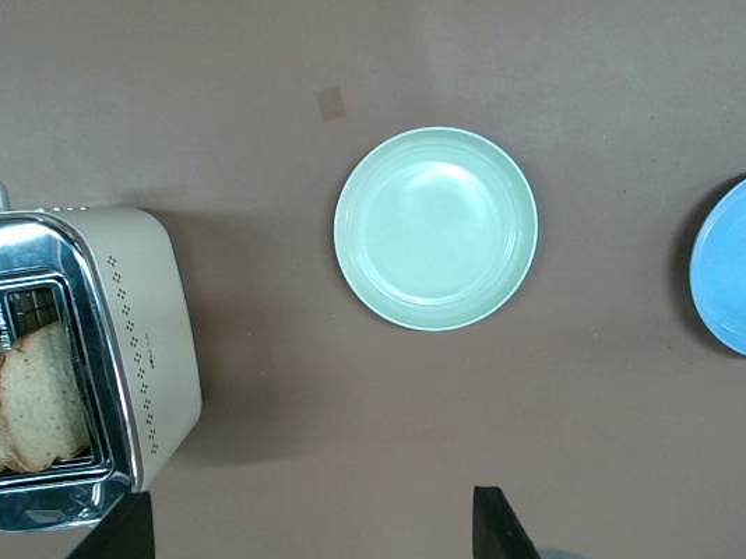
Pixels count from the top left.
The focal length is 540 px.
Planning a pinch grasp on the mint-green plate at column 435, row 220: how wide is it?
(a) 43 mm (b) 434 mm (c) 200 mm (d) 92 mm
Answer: (c)
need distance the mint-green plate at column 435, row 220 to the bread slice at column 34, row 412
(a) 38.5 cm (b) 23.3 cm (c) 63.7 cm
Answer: (a)
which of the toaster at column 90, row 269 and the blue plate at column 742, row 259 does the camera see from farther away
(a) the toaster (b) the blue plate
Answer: (b)
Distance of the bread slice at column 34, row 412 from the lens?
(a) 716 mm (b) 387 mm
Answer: (b)
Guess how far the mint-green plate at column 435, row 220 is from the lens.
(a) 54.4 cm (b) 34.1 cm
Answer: (a)
